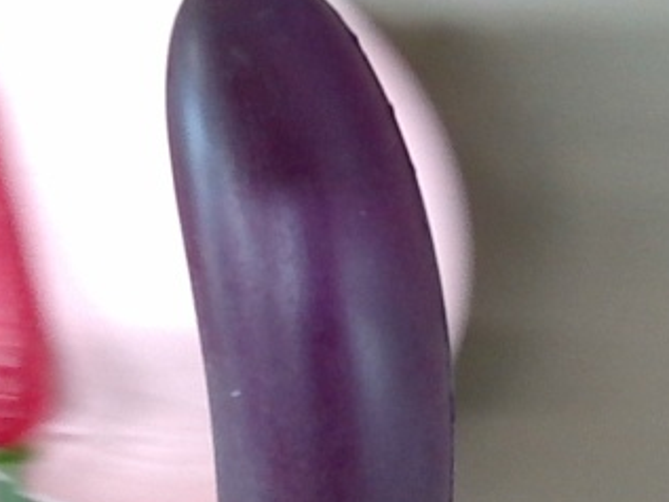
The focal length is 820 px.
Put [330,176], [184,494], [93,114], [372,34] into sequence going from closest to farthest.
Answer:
1. [330,176]
2. [372,34]
3. [93,114]
4. [184,494]

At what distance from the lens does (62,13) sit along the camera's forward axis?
253 millimetres

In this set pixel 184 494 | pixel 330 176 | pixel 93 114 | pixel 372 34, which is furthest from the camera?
pixel 184 494

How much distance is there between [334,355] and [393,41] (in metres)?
0.161

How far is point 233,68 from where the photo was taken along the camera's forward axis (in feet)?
0.350

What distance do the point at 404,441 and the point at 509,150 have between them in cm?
15.8

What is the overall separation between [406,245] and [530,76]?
0.496 ft

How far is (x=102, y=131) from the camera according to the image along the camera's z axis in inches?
10.49

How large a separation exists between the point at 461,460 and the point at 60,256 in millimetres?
158

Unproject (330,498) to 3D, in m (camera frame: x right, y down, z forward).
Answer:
(-0.001, 0.035, 0.114)

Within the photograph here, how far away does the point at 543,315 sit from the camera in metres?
0.273

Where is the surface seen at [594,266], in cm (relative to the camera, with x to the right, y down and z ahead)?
(8.5, 0.5, 26.4)

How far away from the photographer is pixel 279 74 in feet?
0.351

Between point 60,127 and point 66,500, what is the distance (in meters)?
0.131

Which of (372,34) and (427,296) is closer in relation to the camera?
(427,296)

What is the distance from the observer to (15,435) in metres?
0.281

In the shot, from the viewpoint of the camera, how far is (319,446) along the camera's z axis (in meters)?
0.113

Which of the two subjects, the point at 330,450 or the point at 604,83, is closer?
the point at 330,450

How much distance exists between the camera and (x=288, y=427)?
0.371 ft

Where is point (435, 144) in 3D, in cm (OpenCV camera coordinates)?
(3.1, -3.2, 24.8)

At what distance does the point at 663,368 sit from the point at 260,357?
0.205m

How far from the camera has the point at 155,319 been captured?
0.286 meters

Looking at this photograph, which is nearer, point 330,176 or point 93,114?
point 330,176
